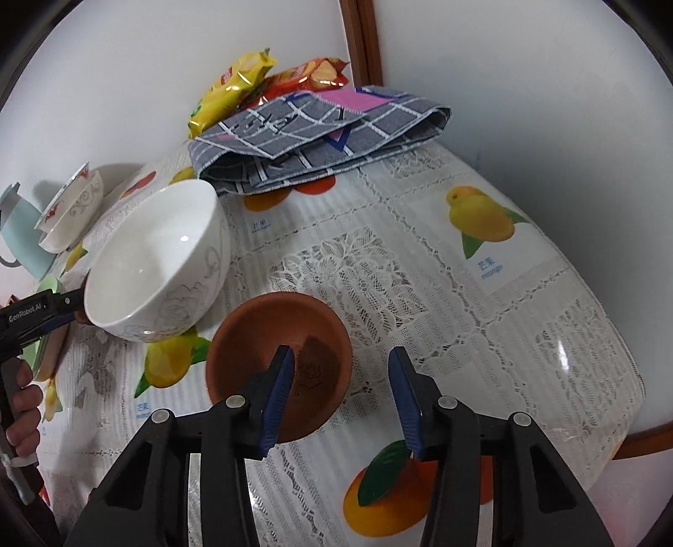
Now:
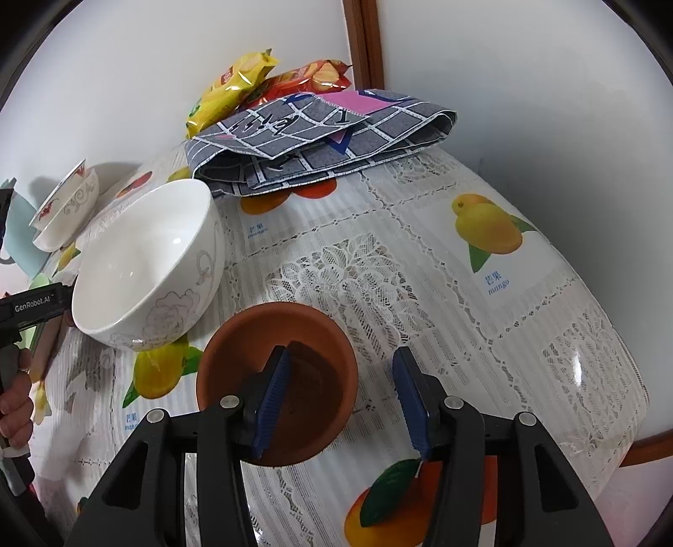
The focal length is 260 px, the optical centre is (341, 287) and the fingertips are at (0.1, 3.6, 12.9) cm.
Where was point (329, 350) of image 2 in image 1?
[328, 336]
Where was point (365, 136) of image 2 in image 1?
[362, 134]
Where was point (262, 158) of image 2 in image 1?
[263, 157]
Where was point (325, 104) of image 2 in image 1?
[323, 103]
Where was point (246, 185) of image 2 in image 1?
[249, 183]
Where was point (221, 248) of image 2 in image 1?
[227, 243]
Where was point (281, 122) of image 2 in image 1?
[281, 121]
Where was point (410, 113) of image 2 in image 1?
[406, 110]
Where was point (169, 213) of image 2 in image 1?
[176, 212]
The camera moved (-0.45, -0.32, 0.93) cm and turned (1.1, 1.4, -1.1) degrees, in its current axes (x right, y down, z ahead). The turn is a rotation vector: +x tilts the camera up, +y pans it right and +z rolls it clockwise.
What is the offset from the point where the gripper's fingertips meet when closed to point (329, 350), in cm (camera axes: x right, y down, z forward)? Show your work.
Match in image 1: (328, 336)
Lens distortion: small
With the camera's turn undone = (328, 336) rotated by (-1.1, -1.4, 1.1) degrees = (321, 341)
Shift in y = 341 - 350 = -9 px, too small to triangulate
Depth ~ 10.5 cm
Right of the camera = (x - centre x) * depth / focal length = (329 - 341) * 10.5 / 260 = -0.5 cm
Down from the camera = (y - centre y) * depth / focal length = (350 - 287) * 10.5 / 260 = 2.5 cm
Offset = (right, down, depth) - fingertips = (-0.5, 2.5, 10.5) - (0.1, 3.6, 12.9) = (-0.6, -1.1, -2.4) cm
If I closed now, would that point be between the fingertips? maybe
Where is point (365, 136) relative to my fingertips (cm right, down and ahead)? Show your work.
Match in image 1: (362, 134)
Lens distortion: too large to triangulate
Depth ~ 21.2 cm
Right of the camera ~ 2.2 cm
Down from the camera ~ -14.0 cm
Offset = (right, down, depth) - fingertips = (2.2, -14.0, 21.2) - (0.1, 3.6, 12.9) = (2.1, -17.6, 8.3) cm
If I closed now, would that point be between the fingertips? no
